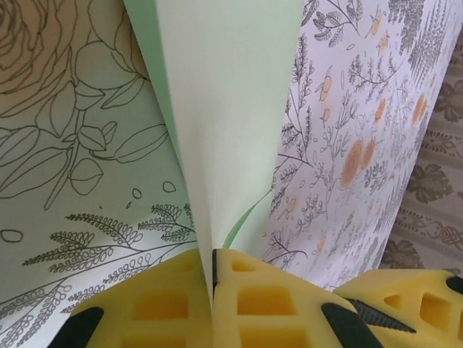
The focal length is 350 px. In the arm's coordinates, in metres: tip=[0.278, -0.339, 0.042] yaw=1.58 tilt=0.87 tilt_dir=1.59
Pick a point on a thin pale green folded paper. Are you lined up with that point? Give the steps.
Thin pale green folded paper: pixel (228, 58)
Going straight down, the gripper lands at: (146, 225)
Gap right in the picture ≈ 0.035 m
Gap up in the picture ≈ 0.047 m
Picture right, in the arm's axes = (cos(yaw), sin(yaw)) = (cos(1.58), sin(1.58)) = (-0.009, 1.000)
Picture up, in the arm's axes = (-sin(yaw), cos(yaw)) = (-1.000, -0.009)
Move = gap right · picture right + gap up · picture up = 0.035 · (-0.009, 1.000) + 0.047 · (-1.000, -0.009) = (-0.047, 0.035) m
Target = tip + move = (0.278, -0.339) + (-0.047, 0.035) = (0.231, -0.304) m
Length of the move = √((-0.047)² + 0.035²) = 0.059 m
Lined up (within 0.02 m)? 0.059 ≥ 0.02, so no
